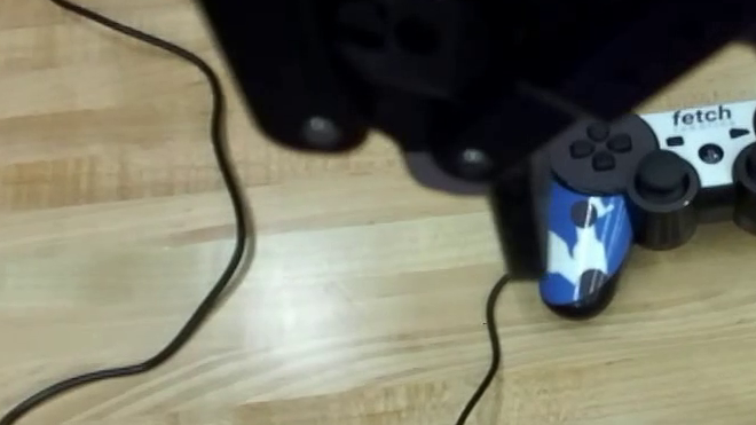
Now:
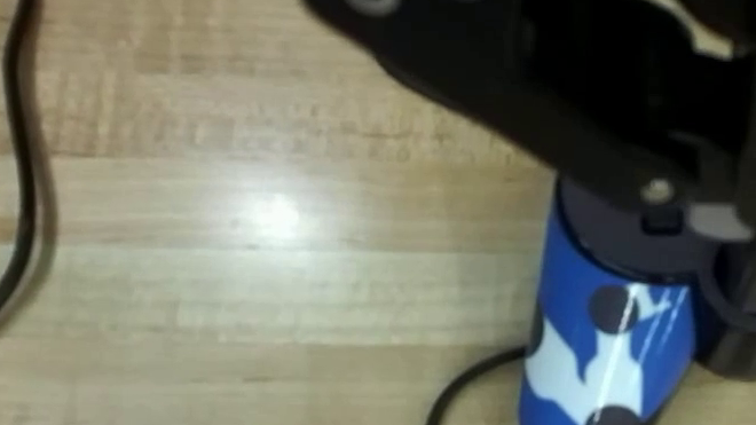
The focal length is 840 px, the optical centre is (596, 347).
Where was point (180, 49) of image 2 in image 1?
hidden
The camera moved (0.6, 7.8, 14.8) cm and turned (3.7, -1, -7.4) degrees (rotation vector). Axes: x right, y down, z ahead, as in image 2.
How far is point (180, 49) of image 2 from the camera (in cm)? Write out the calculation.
In image 1: hidden, so can't triangulate
Estimated depth ~ 22.3 cm
